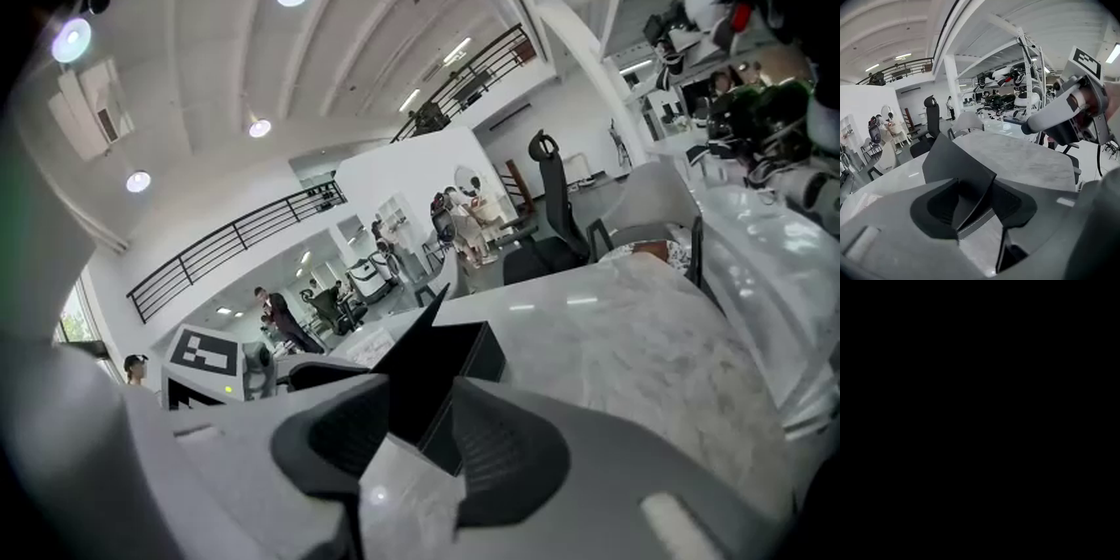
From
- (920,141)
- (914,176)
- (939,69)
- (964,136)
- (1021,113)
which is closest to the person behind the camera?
(914,176)

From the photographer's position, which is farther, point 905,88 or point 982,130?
point 905,88

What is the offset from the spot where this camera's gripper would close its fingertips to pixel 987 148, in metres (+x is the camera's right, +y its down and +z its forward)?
(0.039, -0.006, 0.329)

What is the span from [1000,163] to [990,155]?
2.66 inches

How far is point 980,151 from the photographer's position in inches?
16.67

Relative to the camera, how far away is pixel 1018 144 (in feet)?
1.44

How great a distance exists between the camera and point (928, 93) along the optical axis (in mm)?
4105

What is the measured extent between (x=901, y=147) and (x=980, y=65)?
3476 millimetres

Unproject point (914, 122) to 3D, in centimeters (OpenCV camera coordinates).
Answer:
(-409.0, -111.9, 423.2)

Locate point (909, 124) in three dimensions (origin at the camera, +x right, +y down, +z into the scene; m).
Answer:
(-3.795, -0.867, 3.503)

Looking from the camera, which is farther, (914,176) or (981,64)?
(981,64)

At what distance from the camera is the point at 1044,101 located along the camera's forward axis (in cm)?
105.5

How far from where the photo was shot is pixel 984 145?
473 millimetres

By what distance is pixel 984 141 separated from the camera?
20.13 inches

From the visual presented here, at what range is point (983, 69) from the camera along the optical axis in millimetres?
1476

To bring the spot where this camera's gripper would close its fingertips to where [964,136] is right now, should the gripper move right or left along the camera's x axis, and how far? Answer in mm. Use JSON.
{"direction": "left", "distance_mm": 115}

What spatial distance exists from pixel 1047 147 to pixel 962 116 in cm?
118.2

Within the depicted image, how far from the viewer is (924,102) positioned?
1106mm

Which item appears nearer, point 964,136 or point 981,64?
point 964,136

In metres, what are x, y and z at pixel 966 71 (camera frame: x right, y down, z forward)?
(-0.261, -1.417, 1.388)

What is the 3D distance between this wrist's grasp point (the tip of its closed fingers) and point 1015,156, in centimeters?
29.5

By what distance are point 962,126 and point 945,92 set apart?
493.6cm

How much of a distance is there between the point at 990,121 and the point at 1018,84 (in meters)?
1.43

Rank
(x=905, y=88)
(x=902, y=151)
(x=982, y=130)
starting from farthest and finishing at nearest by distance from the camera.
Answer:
(x=905, y=88), (x=902, y=151), (x=982, y=130)

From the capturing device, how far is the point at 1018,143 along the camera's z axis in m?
0.44

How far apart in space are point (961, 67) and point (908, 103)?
3.64 m

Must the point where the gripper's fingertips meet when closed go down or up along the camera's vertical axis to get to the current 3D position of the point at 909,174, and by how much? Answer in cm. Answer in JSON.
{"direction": "down", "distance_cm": 11.7}
